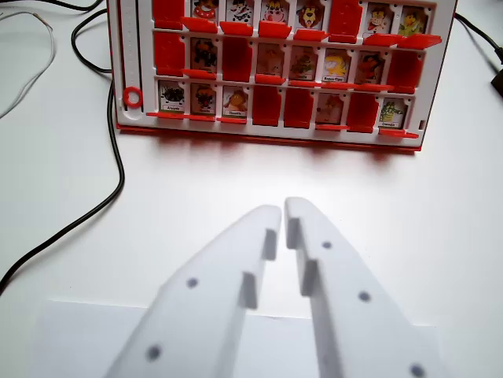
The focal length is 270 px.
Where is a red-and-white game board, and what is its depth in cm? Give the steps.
Location: (275, 118)
Endpoints: (114, 75), (438, 75)
Span in the image = 438 - 114 = 324 px
True span ≈ 30.6 cm
Depth = focal length × true span / span in the image = 270 × 30.6 / 324 = 25.5 cm
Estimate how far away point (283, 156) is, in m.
0.277
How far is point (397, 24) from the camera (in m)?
0.247
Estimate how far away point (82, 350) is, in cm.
19.0
